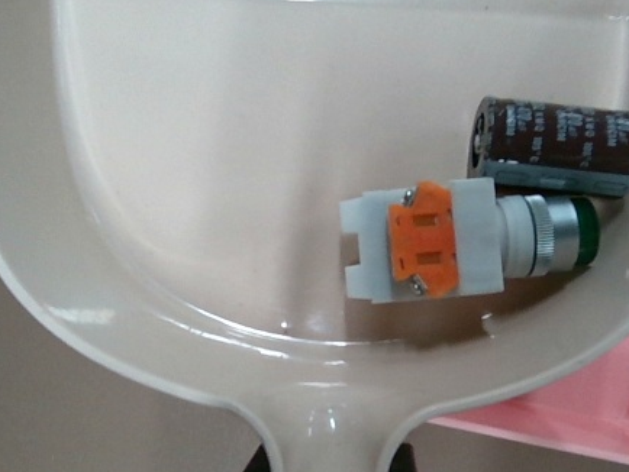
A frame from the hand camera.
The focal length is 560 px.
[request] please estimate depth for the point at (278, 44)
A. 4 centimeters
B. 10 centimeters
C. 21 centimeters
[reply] C
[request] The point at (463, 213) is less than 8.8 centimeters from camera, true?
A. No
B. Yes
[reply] A
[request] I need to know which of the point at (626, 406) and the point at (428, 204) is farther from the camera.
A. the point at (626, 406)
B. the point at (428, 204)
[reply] A
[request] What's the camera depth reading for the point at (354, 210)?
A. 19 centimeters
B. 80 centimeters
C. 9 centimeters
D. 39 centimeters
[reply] A
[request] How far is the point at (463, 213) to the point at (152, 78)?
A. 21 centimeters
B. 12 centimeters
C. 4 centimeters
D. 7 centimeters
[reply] B
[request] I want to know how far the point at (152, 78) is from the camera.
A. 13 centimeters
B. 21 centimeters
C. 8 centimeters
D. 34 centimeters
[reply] B
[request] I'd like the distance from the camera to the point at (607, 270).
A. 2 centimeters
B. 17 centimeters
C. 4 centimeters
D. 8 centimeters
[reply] B
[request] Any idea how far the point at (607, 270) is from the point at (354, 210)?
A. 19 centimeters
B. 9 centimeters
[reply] B
